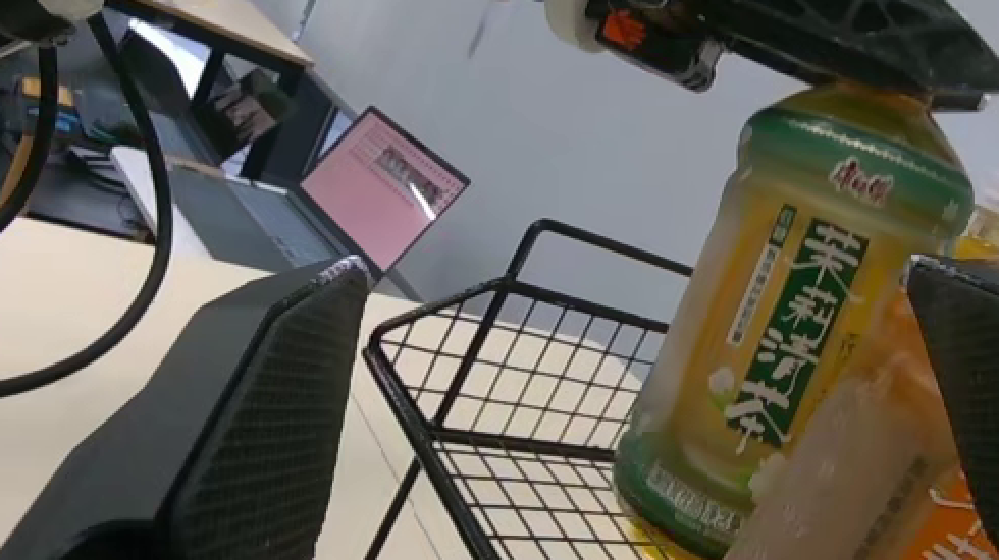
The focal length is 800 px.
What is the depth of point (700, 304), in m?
0.198
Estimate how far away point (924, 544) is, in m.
0.138
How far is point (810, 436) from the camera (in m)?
0.171
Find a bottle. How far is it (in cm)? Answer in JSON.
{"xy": [847, 184], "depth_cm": 17.7}
